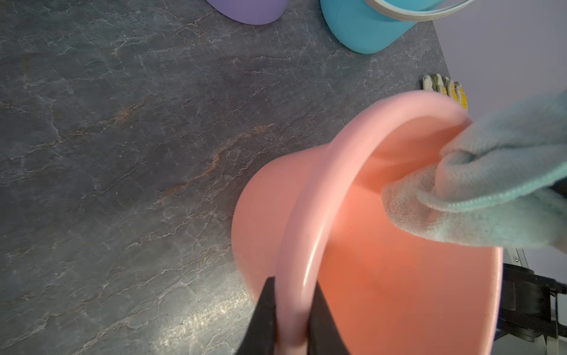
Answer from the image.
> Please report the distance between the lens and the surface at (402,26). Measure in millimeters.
306
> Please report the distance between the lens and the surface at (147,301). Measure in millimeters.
220
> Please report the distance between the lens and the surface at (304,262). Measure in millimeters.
61
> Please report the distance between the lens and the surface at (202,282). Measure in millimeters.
242
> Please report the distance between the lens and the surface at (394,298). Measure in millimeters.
174
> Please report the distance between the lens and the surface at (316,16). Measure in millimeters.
361
